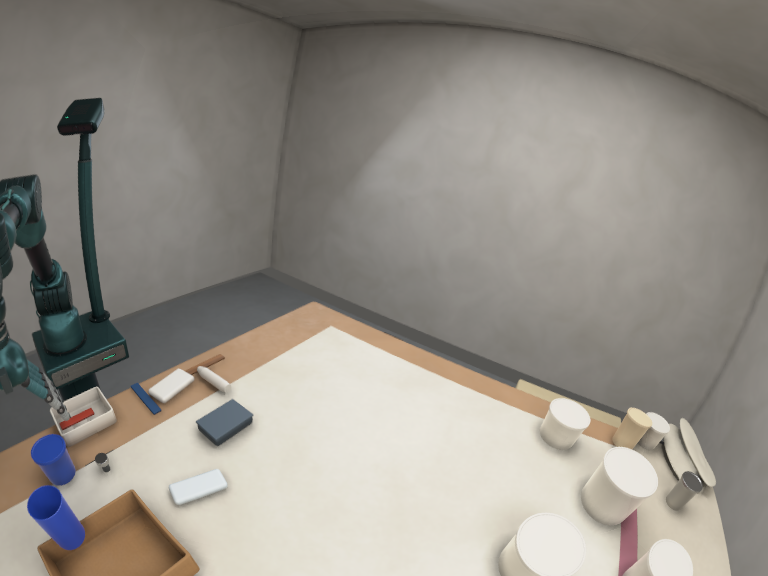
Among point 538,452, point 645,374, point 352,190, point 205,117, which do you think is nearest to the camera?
point 538,452

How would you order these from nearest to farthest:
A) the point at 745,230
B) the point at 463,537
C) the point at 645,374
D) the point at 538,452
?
the point at 463,537, the point at 538,452, the point at 745,230, the point at 645,374

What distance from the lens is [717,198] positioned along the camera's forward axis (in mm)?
1618

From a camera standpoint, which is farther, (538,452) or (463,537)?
(538,452)

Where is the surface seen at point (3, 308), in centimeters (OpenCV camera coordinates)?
(-52.6, 2.8, 28.3)

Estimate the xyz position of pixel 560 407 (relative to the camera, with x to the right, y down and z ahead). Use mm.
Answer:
(579, 392, 1014)

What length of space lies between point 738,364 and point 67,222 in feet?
15.952

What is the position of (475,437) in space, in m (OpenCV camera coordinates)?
(0.282, 0.461, 0.998)

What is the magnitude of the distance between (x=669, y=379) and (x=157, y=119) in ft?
14.440

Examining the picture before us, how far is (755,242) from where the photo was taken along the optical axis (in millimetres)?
1508

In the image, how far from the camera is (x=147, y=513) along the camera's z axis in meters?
0.506

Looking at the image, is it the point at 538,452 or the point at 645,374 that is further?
the point at 645,374

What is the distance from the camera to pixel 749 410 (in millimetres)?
1299

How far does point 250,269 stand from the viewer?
3.547 meters

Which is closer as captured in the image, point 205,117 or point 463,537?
point 463,537

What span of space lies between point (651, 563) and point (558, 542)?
0.260m

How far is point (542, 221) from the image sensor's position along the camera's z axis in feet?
7.682

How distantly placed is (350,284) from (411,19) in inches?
95.88

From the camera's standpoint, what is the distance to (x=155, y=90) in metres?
1.917

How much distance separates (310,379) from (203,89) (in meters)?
2.520

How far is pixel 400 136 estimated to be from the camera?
2688mm

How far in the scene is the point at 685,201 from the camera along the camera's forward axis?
5.780 ft

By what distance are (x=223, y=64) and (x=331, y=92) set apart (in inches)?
40.10
